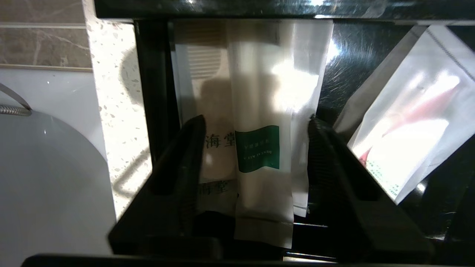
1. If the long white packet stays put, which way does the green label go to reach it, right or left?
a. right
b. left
a
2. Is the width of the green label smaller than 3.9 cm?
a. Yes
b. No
a
